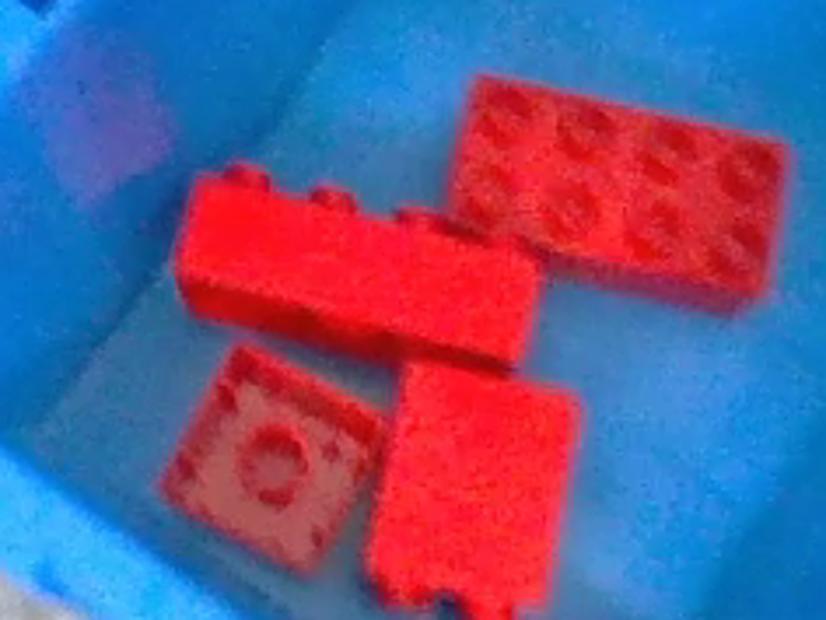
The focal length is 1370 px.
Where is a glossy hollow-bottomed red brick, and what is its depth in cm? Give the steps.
Location: (659, 204)
Edges: (455, 158), (779, 232)
Size in the image = √((779 − 455)² + (232 − 158)²) = 332 px
True size ≈ 6.3 cm
Distance from the camera = focal length × true size / size in the image = 1370 × 6.3 / 332 = 26.0 cm
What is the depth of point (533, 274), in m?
0.243
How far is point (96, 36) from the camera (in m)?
0.180
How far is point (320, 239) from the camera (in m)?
0.245
